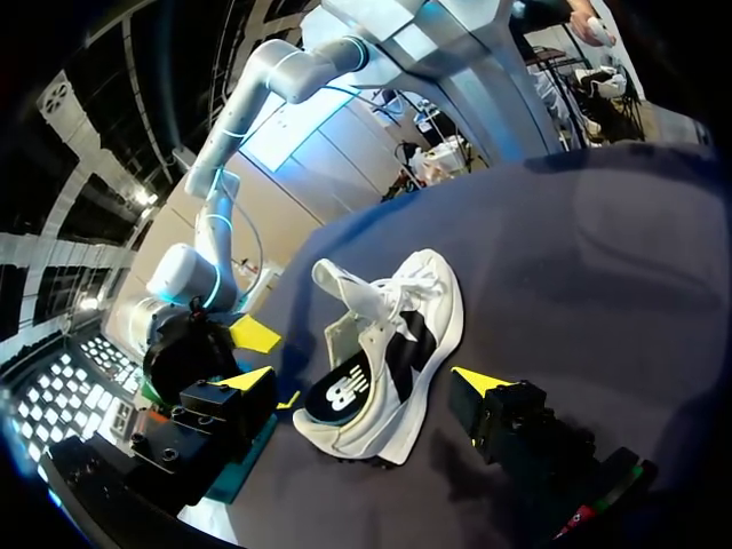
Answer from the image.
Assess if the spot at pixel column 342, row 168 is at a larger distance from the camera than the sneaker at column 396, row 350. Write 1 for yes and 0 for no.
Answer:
1
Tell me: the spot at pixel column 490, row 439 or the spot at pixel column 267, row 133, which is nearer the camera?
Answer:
I'd say the spot at pixel column 490, row 439.
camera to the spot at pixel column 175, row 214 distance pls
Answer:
1.69m, roughly.
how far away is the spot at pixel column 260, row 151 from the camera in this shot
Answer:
The spot at pixel column 260, row 151 sits about 1.74m away.
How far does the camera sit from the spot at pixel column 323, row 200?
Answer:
Its depth is about 2.32m.
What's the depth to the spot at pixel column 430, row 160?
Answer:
Somewhere near 2.14m.
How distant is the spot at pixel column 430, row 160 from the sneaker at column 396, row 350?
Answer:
Approximately 2.38m.
